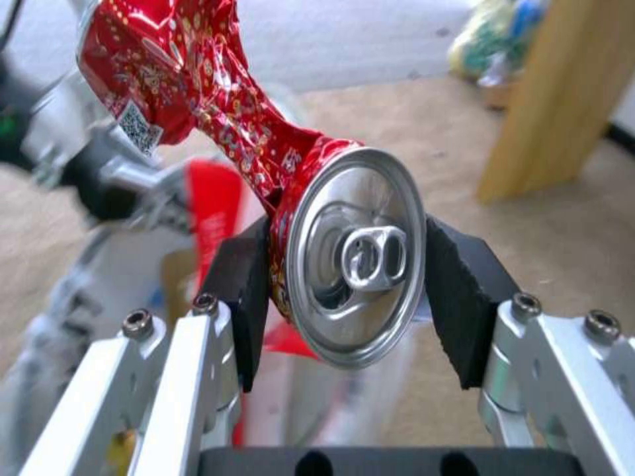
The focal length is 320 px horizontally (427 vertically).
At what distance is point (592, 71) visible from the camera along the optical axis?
2.358 feet

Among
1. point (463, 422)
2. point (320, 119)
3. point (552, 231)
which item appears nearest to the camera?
point (463, 422)

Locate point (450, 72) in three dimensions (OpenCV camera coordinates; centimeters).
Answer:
(55.6, -52.2, 134.1)

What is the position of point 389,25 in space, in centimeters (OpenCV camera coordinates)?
(36.6, -81.6, 163.3)

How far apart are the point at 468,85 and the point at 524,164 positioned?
56.5 centimetres

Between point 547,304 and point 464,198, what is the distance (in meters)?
0.275

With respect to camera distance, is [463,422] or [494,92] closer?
[463,422]

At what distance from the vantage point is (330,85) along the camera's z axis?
3.882 feet

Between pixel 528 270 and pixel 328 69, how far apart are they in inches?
35.32

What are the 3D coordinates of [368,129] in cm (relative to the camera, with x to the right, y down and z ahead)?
(16.0, -25.5, 101.0)

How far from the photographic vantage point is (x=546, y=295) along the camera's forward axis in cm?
66.7

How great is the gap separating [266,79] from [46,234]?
30.18 inches

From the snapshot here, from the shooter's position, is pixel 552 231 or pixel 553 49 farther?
pixel 552 231

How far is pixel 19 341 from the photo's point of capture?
0.540 meters

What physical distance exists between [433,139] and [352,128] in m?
0.257

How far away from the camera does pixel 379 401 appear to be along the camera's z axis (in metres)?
0.518

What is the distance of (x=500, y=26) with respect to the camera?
1151 mm

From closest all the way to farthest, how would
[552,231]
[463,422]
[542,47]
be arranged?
[463,422]
[542,47]
[552,231]

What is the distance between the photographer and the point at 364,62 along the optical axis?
133.9 cm

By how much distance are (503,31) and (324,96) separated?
675mm

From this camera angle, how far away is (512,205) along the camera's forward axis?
2.760 feet

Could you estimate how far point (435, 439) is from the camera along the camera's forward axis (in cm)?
48.8

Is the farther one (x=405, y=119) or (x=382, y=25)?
(x=382, y=25)
